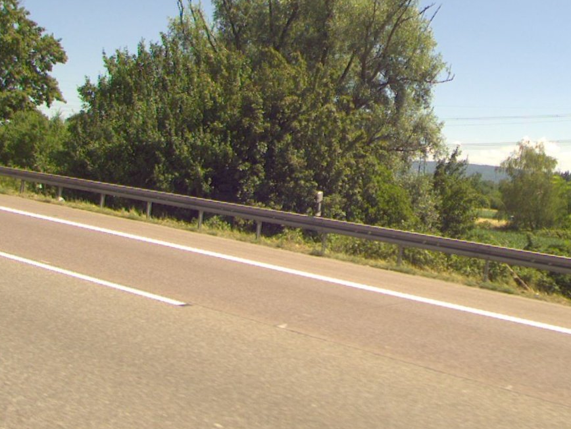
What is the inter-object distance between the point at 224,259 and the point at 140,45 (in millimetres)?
15451

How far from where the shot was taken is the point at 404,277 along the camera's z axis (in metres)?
12.7

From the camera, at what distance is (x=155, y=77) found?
2387cm

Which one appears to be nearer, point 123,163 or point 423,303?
point 423,303

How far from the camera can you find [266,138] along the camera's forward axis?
20961mm

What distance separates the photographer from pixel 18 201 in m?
19.3

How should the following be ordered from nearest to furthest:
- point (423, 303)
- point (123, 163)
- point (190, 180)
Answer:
point (423, 303), point (190, 180), point (123, 163)

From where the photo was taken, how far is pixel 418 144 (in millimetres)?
28704

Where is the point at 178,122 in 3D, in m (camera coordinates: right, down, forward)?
(-3.37, -2.83, 21.05)

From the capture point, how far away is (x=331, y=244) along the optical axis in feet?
58.0

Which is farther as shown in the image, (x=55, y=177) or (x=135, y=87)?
(x=135, y=87)

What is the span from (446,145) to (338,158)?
9.84 m

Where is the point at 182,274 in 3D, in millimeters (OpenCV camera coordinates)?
(-1482, 836, 9730)

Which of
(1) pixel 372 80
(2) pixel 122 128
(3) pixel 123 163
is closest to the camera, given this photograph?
(3) pixel 123 163

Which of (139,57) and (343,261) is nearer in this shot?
(343,261)

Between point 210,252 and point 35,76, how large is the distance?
26.9 meters

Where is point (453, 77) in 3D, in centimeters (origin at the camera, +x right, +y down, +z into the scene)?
(659, -514, 2470)

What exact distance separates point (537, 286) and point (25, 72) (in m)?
29.9

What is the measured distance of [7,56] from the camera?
3445cm

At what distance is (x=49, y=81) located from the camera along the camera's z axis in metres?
36.9

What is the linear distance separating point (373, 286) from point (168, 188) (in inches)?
416

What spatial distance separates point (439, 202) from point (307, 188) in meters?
11.5

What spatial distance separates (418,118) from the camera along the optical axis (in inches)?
1125
